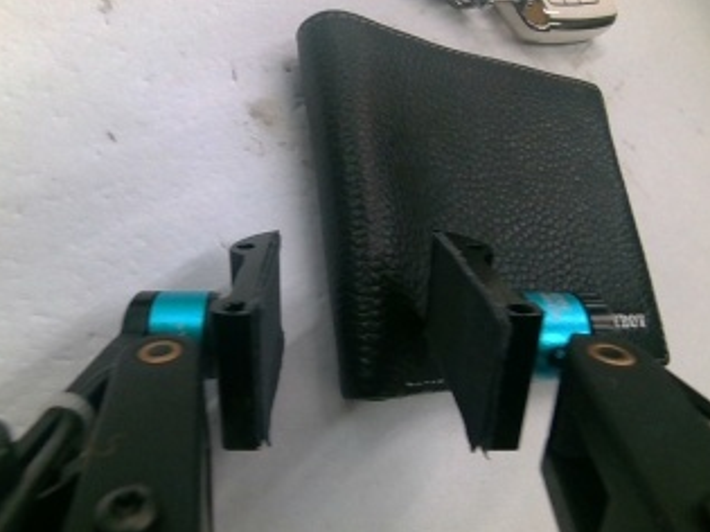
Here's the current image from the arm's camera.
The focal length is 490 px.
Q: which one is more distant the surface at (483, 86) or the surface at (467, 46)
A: the surface at (467, 46)
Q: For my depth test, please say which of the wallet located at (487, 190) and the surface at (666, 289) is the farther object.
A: the surface at (666, 289)
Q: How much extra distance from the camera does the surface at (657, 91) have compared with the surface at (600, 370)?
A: about 7.1 in
